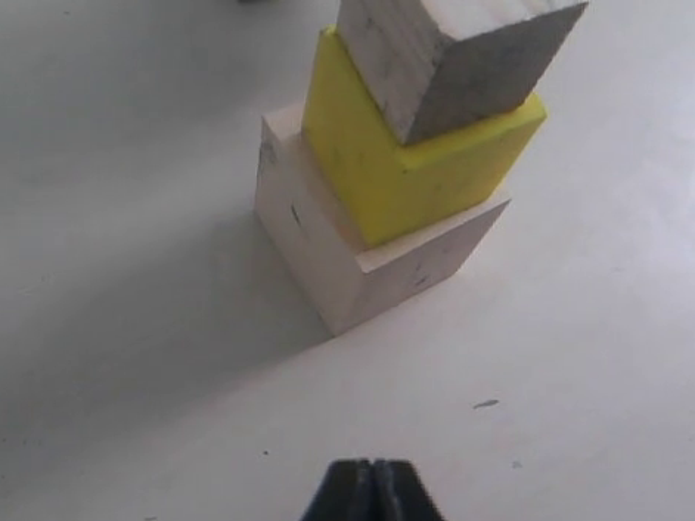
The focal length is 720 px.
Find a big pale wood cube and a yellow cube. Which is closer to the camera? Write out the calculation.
Big pale wood cube: pixel (443, 65), depth ~ 20.3 cm
Yellow cube: pixel (397, 188), depth ~ 24.7 cm
Compare the depths: 20.3 < 24.7
Closer: big pale wood cube
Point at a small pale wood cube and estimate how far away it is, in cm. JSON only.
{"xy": [351, 281], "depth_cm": 30.2}
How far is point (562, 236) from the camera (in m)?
0.405
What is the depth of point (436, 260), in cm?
33.2
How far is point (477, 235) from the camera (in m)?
0.333
